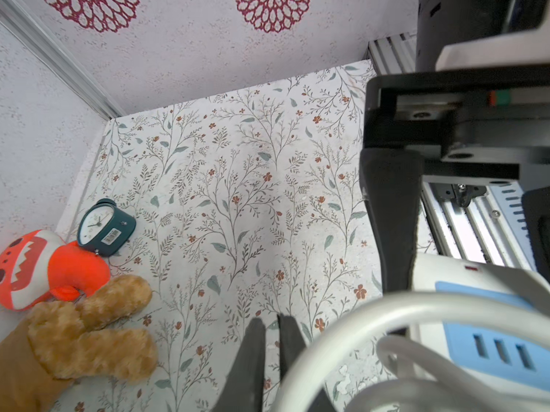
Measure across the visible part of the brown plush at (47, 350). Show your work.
Physical span ≈ 11.6 cm
Edge pixels: (33, 307), (61, 391)
Span in the image = √((61 - 33)² + (391 - 307)²) = 89 px
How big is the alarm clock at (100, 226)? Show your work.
Physical span ≈ 9.3 cm
Edge pixels: (85, 214), (122, 244)
Span in the image = √((122 - 85)² + (244 - 214)²) = 48 px
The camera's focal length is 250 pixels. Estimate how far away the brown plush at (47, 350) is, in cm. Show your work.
Depth = focal length · physical span / span in the image = 250 · 11.6 / 89 = 32.6 cm
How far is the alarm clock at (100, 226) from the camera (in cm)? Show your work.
Depth = focal length · physical span / span in the image = 250 · 9.3 / 48 = 48.4 cm
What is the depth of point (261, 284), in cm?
40.3
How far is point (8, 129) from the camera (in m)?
0.480
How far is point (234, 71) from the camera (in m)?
0.657
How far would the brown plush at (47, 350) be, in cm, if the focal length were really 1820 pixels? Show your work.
Depth = focal length · physical span / span in the image = 1820 · 11.6 / 89 = 237.2 cm
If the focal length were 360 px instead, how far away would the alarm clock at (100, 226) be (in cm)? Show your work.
Depth = focal length · physical span / span in the image = 360 · 9.3 / 48 = 69.8 cm
